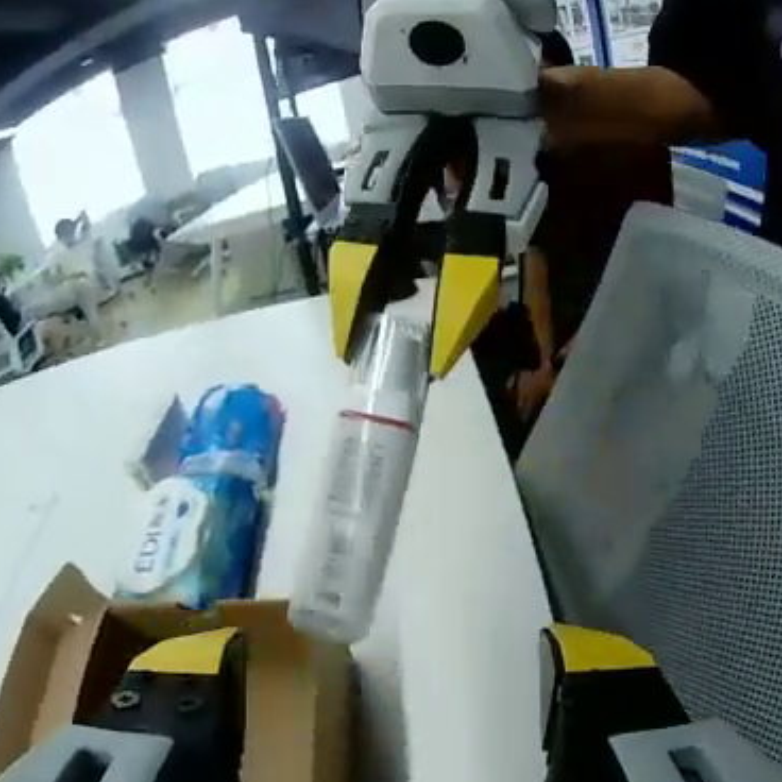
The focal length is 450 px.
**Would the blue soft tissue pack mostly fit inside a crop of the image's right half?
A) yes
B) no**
B) no

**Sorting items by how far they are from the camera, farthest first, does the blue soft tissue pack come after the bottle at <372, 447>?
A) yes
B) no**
B) no

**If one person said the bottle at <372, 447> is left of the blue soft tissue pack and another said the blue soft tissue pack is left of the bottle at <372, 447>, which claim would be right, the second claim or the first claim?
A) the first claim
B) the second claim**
B) the second claim

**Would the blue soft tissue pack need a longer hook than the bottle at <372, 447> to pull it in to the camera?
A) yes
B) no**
A) yes

